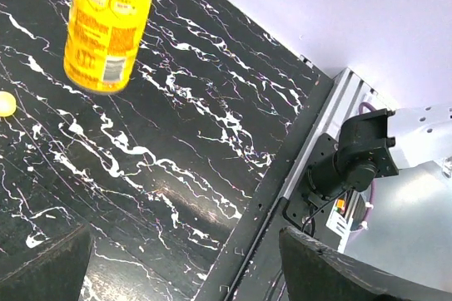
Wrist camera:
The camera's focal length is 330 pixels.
**Question:** If you packed items into a bag while scanning the picture left to right, would the yellow cap at x=1, y=102 go in after the bottle at x=108, y=17?
**Answer:** no

**Question:** Would pulling the bottle at x=108, y=17 toward the yellow cap at x=1, y=102 mean dragging it to the right in the image?
**Answer:** no

**Question:** When a scanner sweeps this picture from top to bottom, does it reach the yellow cap at x=1, y=102 earlier than the bottle at x=108, y=17?
**Answer:** no

